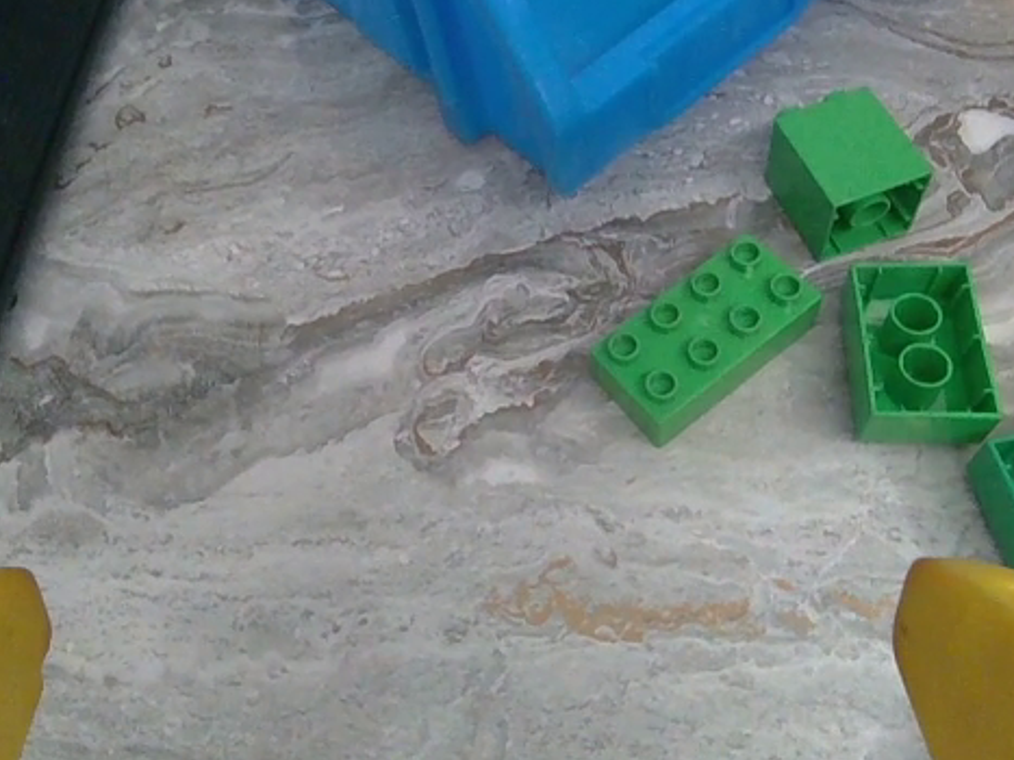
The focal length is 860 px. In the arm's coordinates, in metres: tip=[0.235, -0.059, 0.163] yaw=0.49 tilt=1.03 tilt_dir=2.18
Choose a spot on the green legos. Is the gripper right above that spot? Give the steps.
Green legos: pixel (708, 339)
Where the gripper would land: (584, 741)
Gap right in the picture ≈ 0.046 m
Gap up in the picture ≈ 0.101 m
Picture right, in the arm's axes = (cos(yaw), sin(yaw)) = (cos(0.49), sin(0.49)) = (0.882, 0.471)
Picture up, in the arm's axes = (-sin(yaw), cos(yaw)) = (-0.471, 0.882)
Move = gap right * picture right + gap up * picture up = 0.046 * (0.882, 0.471) + 0.101 * (-0.471, 0.882) = (-0.007, 0.111) m
Target = tip + move = (0.235, -0.059) + (-0.007, 0.111) = (0.228, 0.052) m
Distance to move = sqrt((-0.007)^2 + 0.111^2) = 0.111 m
Lined up (within 0.02 m)? 0.111 >= 0.02, so no
